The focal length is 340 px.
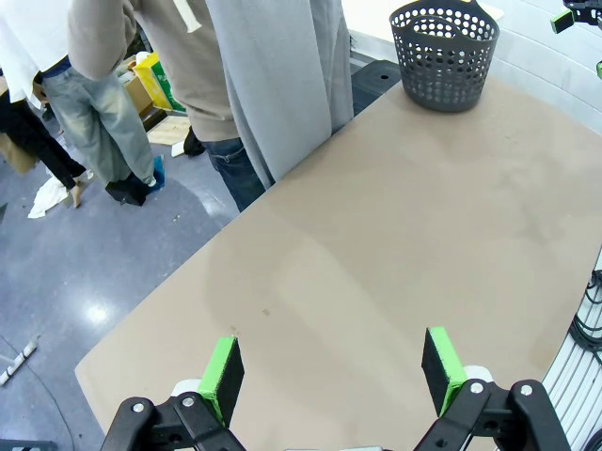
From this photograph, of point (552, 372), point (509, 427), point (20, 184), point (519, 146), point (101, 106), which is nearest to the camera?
point (509, 427)

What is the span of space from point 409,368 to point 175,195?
183.9 cm

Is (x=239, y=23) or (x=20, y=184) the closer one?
(x=239, y=23)

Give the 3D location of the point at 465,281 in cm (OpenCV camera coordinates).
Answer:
(26.0, 8.0, 48.6)

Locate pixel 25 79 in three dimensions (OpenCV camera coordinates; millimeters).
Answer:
(-1346, -743, 1155)

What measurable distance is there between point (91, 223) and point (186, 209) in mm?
762

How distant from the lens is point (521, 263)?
1.565ft

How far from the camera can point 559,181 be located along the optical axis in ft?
1.765

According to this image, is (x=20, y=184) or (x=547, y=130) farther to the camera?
(x=20, y=184)

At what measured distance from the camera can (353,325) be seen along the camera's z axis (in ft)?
1.599

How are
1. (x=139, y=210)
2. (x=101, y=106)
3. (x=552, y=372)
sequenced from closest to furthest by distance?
(x=552, y=372) → (x=101, y=106) → (x=139, y=210)

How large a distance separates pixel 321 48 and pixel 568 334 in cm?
70.1

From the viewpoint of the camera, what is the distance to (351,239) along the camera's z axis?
1.856 feet

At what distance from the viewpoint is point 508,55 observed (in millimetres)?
1337

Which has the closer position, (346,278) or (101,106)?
(346,278)

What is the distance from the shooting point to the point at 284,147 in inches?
24.86

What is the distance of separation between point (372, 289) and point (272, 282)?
163mm

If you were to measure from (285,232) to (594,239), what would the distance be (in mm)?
589

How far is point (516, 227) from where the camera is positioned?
0.511 metres

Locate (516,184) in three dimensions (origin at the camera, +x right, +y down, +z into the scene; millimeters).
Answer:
(416, -87, 555)

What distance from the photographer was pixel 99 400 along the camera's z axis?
0.481 metres

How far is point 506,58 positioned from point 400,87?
1.152 meters

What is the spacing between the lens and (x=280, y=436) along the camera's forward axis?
1.368ft
